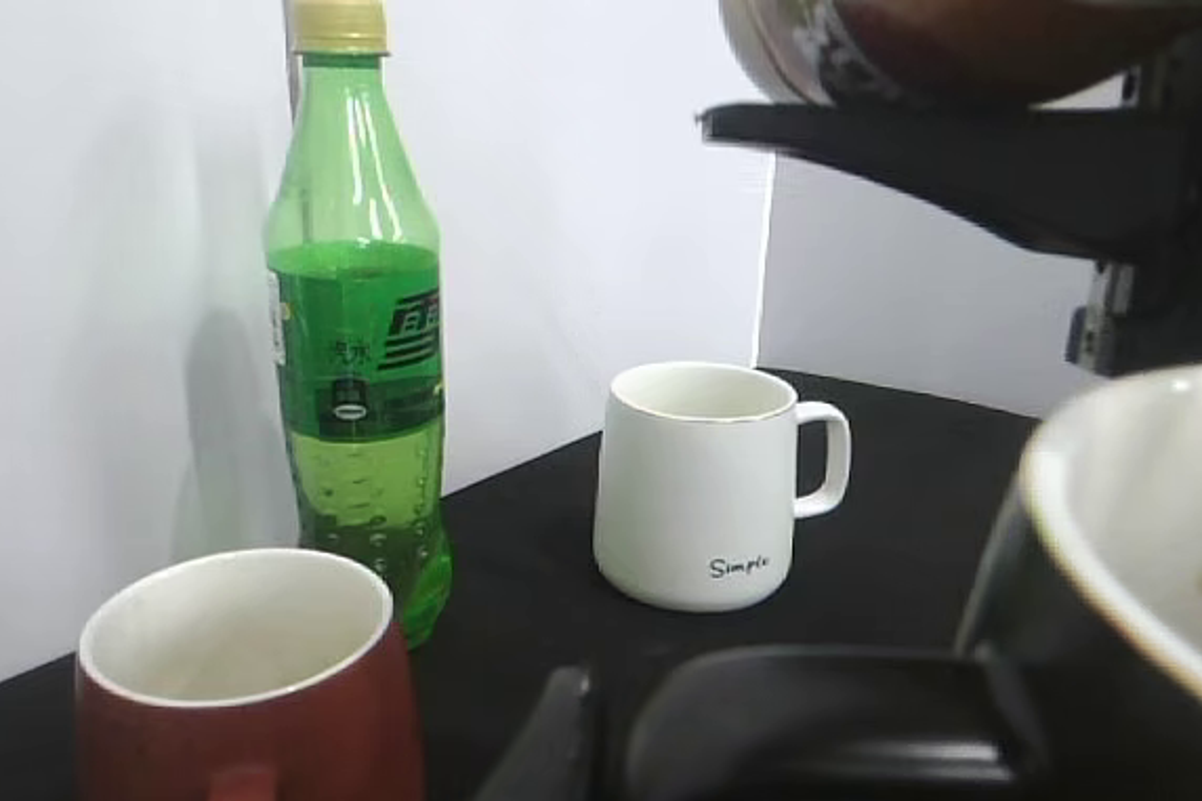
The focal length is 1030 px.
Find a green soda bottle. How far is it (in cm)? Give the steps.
Pixel: (360, 316)
Endpoints: (276, 326), (442, 320)
Size in pixels = √((442 - 276)² + (326 - 320)²) = 166 px
True size ≈ 5.8 cm
Depth = focal length · true size / size in pixels = 1030 · 5.8 / 166 = 36.0 cm
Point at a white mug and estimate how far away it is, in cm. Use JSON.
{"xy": [700, 482], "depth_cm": 44.2}
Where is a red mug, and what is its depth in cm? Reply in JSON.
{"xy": [249, 755], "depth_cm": 24.7}
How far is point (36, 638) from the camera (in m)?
0.397
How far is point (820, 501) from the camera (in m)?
0.549
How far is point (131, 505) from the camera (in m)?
0.417
